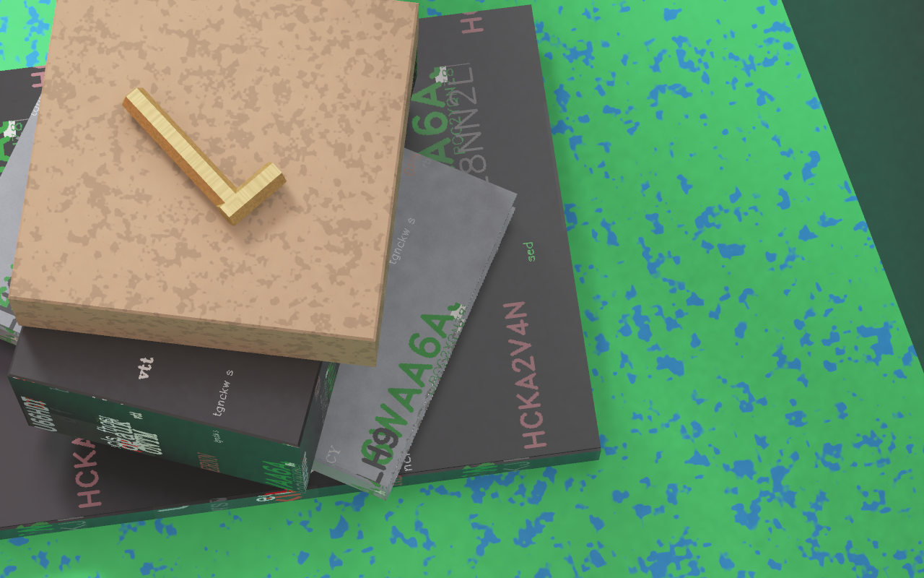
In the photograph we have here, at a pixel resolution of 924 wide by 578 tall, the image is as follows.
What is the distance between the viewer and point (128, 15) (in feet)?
3.555

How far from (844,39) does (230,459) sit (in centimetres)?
26.1

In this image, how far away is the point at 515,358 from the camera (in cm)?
117.4

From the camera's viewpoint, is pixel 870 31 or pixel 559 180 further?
pixel 559 180

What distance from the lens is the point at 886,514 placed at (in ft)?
3.857

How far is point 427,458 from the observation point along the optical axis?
1.163 meters

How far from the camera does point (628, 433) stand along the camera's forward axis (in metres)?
1.182

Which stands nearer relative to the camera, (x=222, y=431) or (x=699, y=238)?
(x=222, y=431)

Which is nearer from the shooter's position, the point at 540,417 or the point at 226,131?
the point at 226,131

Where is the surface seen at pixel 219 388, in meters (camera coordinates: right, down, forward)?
(-0.080, 0.033, 1.081)

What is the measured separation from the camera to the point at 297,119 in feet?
3.524

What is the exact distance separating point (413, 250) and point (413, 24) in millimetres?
110

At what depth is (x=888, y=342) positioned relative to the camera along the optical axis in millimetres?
1194

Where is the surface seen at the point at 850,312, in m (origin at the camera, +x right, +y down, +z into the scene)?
(0.141, 0.009, 1.197)

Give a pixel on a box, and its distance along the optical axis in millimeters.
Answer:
(245, 113), 1074 millimeters

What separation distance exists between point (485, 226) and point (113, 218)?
0.529 feet

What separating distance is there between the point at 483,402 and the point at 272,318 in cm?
13.7

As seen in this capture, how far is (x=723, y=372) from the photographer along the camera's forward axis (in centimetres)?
118.9
